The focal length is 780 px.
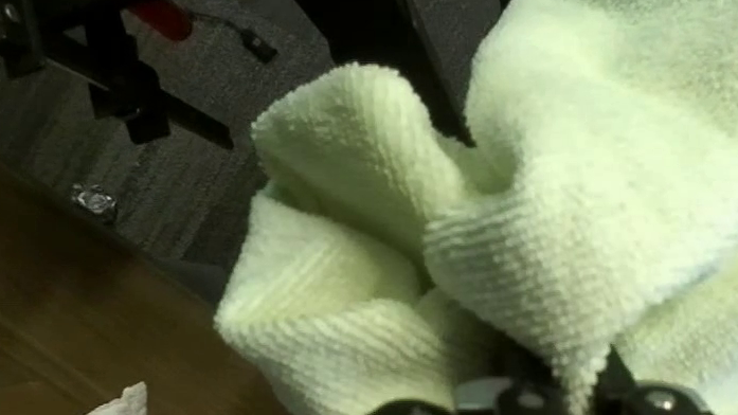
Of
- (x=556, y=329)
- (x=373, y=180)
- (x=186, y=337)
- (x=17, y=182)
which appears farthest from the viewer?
(x=17, y=182)

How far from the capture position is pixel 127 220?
147.2cm

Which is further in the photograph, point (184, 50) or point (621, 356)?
point (184, 50)

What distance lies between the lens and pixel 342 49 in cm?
68.5

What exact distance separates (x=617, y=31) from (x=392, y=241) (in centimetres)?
6.5

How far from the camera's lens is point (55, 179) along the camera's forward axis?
1.520 meters

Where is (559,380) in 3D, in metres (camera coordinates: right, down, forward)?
(0.034, 0.031, 0.137)

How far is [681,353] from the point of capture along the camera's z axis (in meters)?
0.142

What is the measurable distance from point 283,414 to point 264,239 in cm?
45.9

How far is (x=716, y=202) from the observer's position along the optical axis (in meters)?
0.139

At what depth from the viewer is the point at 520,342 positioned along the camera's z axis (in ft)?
0.468

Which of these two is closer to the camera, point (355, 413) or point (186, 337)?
point (355, 413)

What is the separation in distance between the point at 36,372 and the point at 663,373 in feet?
2.023

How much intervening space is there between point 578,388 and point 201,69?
55.91 inches

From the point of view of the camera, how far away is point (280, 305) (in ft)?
0.505

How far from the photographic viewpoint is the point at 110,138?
150.5 centimetres

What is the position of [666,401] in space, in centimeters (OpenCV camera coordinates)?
(4.9, 3.2, 12.3)
